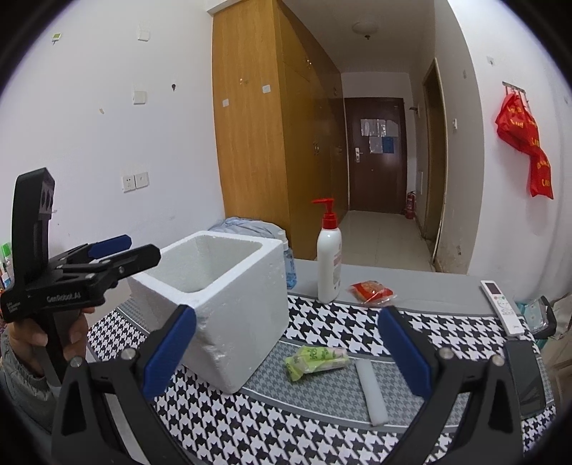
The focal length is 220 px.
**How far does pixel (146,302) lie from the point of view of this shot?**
23.4 centimeters.

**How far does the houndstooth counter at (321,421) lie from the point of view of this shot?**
19.7 centimeters.

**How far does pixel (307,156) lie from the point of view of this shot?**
177.0 centimeters.

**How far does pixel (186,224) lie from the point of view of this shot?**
142.4 centimeters.

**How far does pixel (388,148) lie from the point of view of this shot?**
316.6 centimeters.

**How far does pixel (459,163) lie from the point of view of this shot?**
116.9 centimeters.

